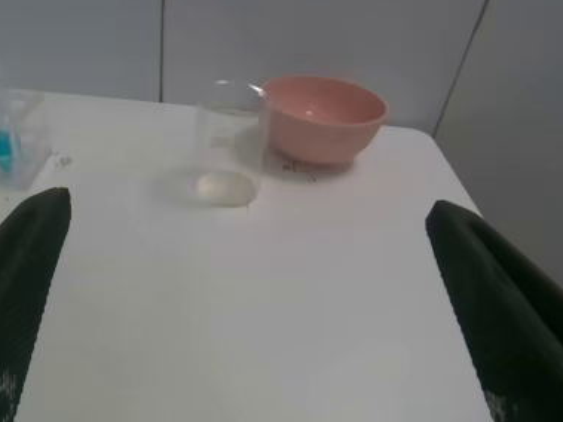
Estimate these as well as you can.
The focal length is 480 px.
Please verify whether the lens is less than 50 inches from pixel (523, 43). Yes.
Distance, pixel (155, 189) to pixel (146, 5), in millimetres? 267 millimetres.
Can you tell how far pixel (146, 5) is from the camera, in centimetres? 61.1 centimetres.
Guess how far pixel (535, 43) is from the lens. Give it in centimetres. 68.0 centimetres.
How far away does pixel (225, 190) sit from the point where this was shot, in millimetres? 493 millimetres.
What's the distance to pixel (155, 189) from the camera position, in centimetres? 50.4 centimetres.
